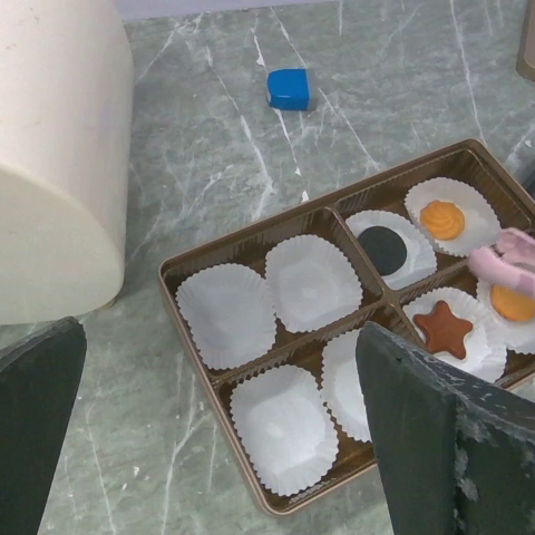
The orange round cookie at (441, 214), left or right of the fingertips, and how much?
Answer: Right by 19.5 cm.
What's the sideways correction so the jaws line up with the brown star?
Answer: Right by 17.9 cm.
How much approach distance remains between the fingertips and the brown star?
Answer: Around 13.8 cm.
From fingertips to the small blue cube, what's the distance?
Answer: Around 40.7 cm.
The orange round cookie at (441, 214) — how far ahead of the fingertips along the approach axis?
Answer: Around 24.7 cm.
